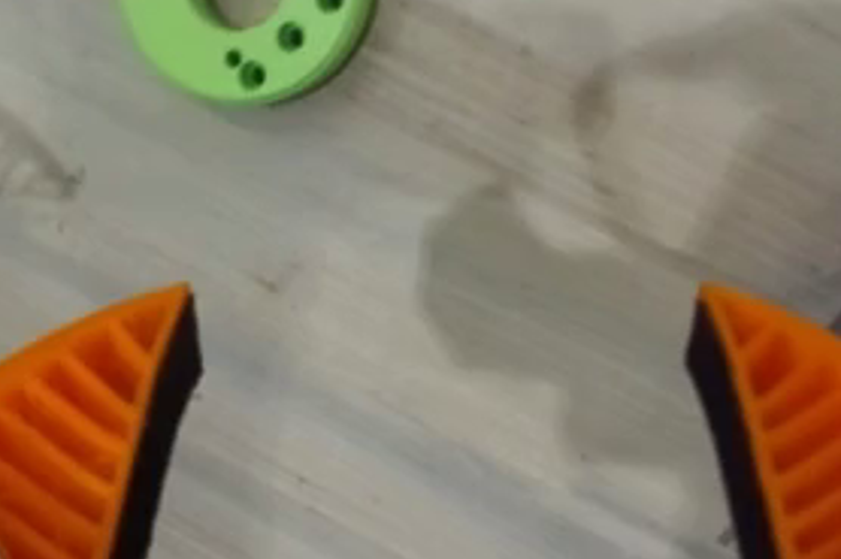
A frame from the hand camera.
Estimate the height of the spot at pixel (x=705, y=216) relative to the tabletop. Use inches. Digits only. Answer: 0.0
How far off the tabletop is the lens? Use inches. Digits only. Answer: 15.3
